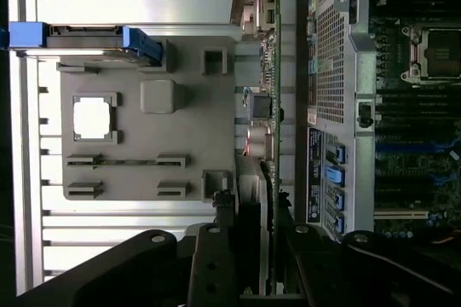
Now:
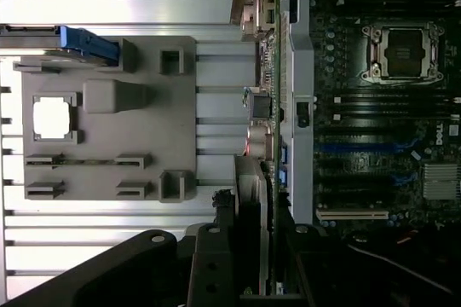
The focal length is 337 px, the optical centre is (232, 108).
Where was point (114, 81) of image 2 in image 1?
[172, 81]
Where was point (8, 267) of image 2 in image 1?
[45, 267]
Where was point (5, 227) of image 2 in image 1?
[43, 227]
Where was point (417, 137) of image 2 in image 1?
[457, 137]
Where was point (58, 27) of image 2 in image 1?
[119, 27]
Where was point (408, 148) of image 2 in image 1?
[448, 148]
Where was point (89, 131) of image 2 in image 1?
[128, 132]
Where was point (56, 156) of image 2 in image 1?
[96, 156]
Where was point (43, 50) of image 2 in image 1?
[102, 50]
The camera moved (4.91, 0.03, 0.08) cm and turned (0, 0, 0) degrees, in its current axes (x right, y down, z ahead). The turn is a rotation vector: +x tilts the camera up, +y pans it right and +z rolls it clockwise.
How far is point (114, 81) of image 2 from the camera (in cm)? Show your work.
In image 1: (172, 81)
Lens distortion: small
With the camera's turn undone = (172, 81) rotated by (0, 0, 0) degrees = (172, 81)
Disparity in x = 172 - 114 = 58 px
Pixels from centre = 172 - 232 = -60 px
Depth = (focal length × move right - pixels from centre × move ahead) / disparity = (337 × 4.91 - (-60) × 0.08) / 58 = (1654.67 - (-4.8)) / 58 = 1659.47 / 58 = 28.6 cm
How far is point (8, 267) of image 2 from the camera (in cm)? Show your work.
In image 1: (45, 267)
Lens distortion: small
With the camera's turn undone = (45, 267) rotated by (0, 0, 0) degrees = (45, 267)
Disparity in x = 45 - 8 = 37 px
Pixels from centre = 45 - 232 = -187 px
Depth = (focal length × move right - pixels from centre × move ahead) / disparity = (337 × 4.91 - (-187) × 0.08) / 37 = (1654.67 - (-14.96)) / 37 = 1669.63 / 37 = 45.1 cm
